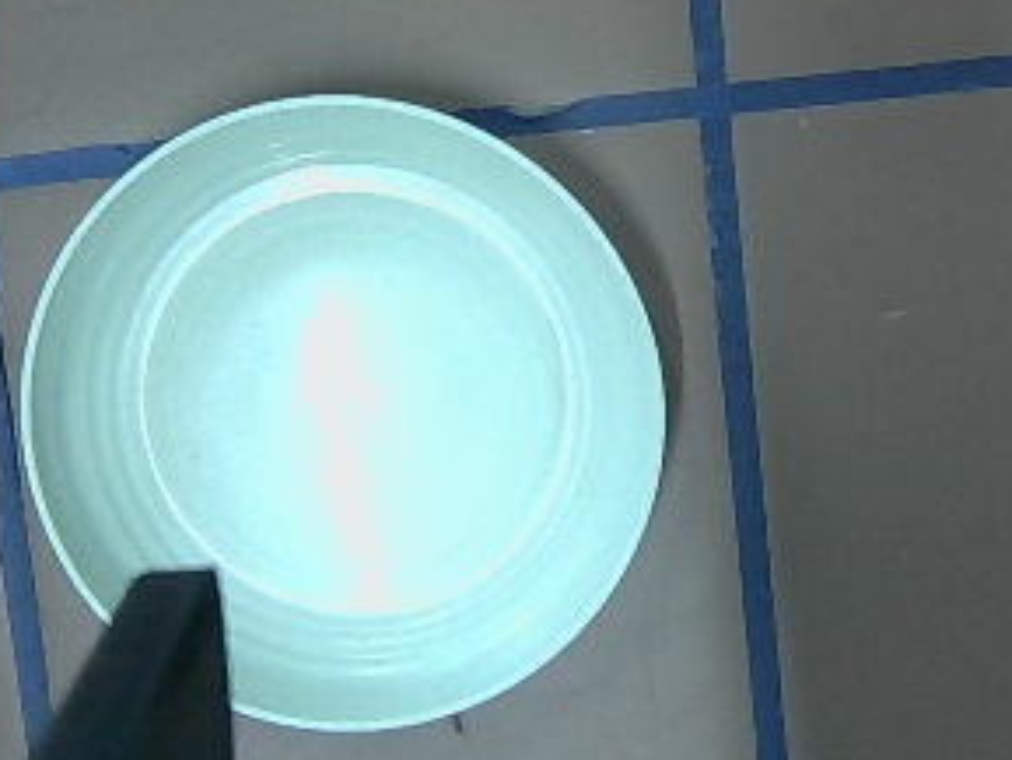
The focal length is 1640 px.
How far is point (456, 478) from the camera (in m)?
0.520
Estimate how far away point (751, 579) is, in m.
0.527
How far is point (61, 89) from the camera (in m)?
0.517
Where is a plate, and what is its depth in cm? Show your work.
Position in the image: (341, 348)
Edges: (77, 227), (611, 587)
Apparent size = sqrt((611 - 77)**2 + (587 - 227)**2) = 644 px
Actual size ~ 19.8 cm
Depth = focal length * actual size / apparent size = 1640 * 19.8 / 644 = 50.4 cm
